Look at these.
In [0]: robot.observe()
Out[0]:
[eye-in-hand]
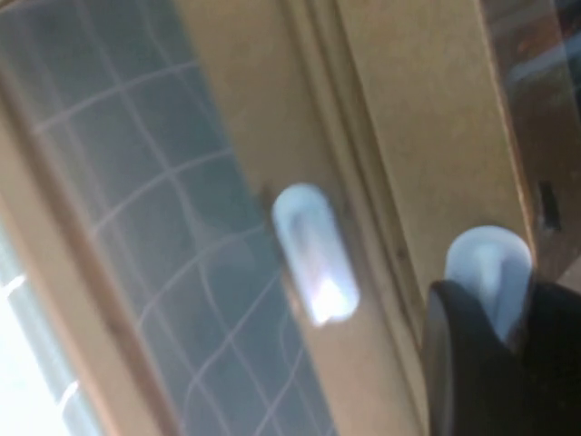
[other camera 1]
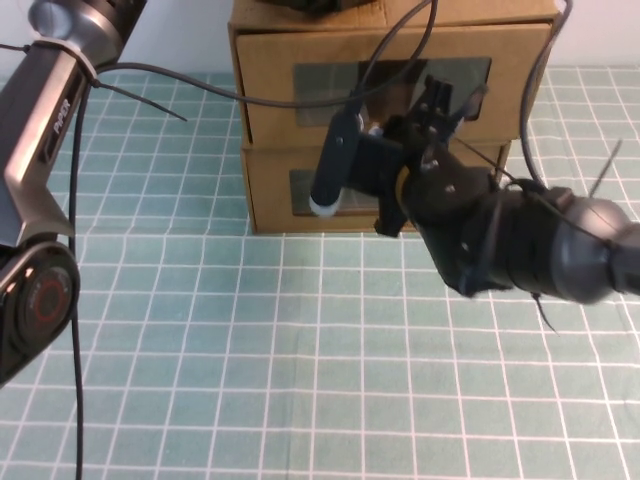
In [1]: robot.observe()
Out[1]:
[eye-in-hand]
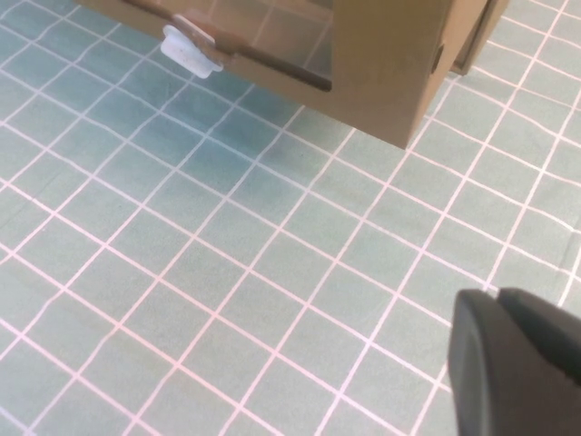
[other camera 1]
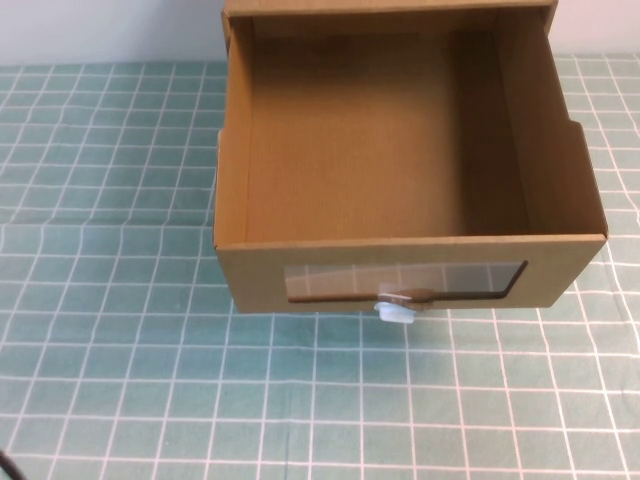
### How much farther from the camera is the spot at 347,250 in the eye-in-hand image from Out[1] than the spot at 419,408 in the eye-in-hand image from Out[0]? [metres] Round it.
0.26 m.

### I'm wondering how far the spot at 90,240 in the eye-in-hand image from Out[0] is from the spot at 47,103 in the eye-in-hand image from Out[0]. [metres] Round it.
0.05 m.

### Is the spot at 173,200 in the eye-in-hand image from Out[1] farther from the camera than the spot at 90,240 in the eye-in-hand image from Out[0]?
Yes.

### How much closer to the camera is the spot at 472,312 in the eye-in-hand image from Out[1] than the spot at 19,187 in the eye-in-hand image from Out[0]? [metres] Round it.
0.10 m.

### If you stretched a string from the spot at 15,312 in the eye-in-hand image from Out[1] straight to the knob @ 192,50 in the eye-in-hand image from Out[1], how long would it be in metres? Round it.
0.21 m.

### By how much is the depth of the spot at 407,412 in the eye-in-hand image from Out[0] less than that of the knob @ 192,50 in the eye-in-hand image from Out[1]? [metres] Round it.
0.17 m.

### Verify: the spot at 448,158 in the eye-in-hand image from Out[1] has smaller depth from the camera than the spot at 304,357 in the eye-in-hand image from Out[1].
No.

